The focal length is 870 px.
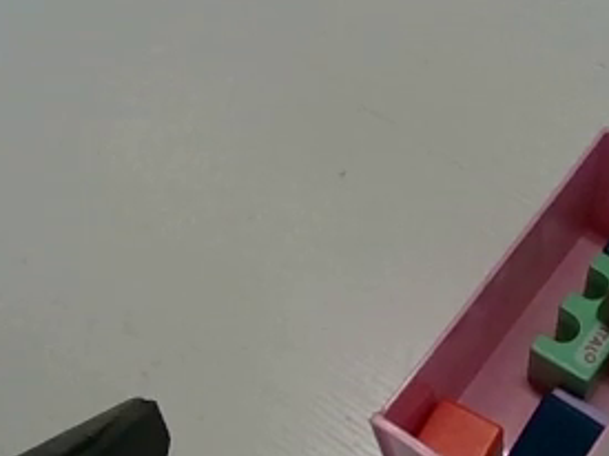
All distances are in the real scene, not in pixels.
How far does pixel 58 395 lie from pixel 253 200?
0.14 metres

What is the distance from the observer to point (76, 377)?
1.411 ft

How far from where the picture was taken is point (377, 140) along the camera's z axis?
47.6 centimetres

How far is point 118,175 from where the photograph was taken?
1.623 ft

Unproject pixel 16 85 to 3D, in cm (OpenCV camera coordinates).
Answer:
(-16.5, -8.1, 54.7)

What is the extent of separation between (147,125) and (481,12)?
203mm

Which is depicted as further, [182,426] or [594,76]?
[594,76]

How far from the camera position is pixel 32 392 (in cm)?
43.0

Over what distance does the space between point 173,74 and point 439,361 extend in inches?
10.58

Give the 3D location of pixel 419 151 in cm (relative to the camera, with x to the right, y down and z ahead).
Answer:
(6.2, -4.0, 46.7)

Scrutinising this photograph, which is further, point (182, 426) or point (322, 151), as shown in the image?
point (322, 151)

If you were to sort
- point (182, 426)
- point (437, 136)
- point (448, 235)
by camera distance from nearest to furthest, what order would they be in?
point (182, 426) < point (448, 235) < point (437, 136)

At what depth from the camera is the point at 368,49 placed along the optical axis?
514 millimetres

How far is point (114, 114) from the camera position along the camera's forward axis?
20.49 inches

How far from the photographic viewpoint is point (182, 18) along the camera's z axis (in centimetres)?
55.5

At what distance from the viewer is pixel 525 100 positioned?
1.552 ft

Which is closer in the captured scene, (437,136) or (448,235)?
(448,235)

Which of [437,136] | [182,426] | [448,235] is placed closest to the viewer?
[182,426]

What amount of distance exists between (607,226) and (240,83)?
0.23 meters

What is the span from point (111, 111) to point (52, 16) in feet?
0.31

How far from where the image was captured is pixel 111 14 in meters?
0.57

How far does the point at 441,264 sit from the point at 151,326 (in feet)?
0.48

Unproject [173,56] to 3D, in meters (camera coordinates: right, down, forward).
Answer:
(-0.074, -0.099, 0.538)
